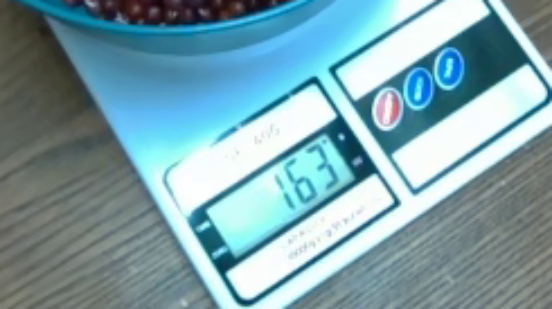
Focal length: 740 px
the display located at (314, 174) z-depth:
266 millimeters.
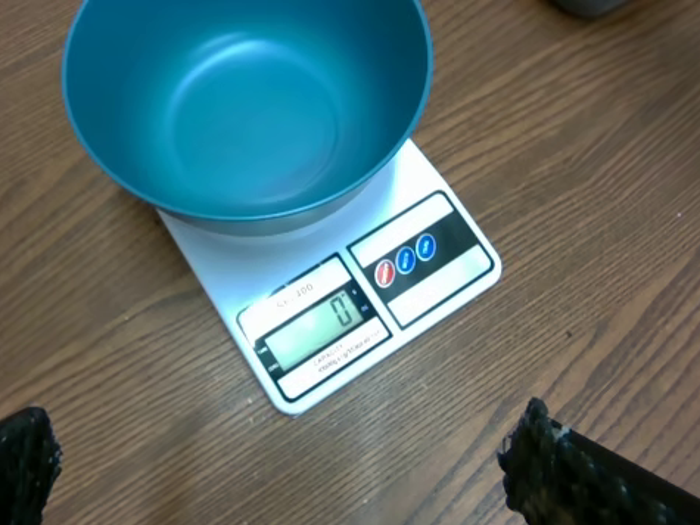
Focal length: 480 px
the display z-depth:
262 millimeters.
